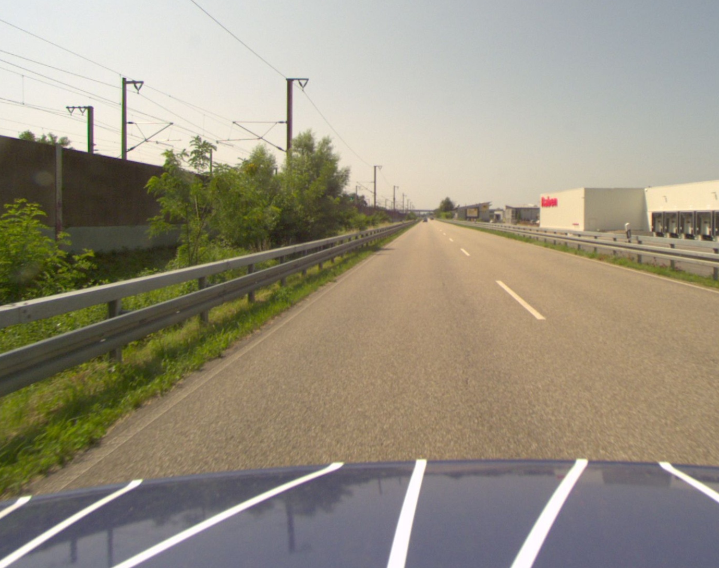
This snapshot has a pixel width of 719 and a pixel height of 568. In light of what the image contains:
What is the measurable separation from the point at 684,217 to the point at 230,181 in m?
75.3

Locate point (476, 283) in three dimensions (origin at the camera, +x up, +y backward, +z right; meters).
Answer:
(0.01, -11.37, 2.90)

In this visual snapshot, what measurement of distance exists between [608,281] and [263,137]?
98.2 feet

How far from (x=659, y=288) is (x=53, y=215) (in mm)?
15405

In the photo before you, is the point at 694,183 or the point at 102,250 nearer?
the point at 102,250

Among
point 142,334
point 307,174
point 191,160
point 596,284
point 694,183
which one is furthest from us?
point 694,183

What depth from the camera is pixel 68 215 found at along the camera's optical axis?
569 inches

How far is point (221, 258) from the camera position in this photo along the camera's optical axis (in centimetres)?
1619

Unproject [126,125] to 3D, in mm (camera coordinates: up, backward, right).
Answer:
(11923, -36789, -17045)

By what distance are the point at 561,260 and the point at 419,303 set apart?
938 centimetres

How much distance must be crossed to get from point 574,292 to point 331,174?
14271 mm

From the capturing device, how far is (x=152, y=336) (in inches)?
223

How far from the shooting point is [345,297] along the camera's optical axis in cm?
1055

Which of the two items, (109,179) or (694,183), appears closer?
(109,179)

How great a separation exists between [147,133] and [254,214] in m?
30.7

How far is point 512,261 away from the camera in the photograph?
16413 mm

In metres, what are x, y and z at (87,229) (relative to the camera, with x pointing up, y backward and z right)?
(1.70, -15.24, -7.91)

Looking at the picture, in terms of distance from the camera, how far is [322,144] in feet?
81.2

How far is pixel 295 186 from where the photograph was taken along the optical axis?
22.1 meters

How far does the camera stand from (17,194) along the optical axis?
1276cm

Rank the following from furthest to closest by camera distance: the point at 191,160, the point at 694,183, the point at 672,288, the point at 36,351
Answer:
the point at 694,183 > the point at 191,160 > the point at 672,288 > the point at 36,351

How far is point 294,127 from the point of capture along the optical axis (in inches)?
1387

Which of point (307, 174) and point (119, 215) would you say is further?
point (307, 174)
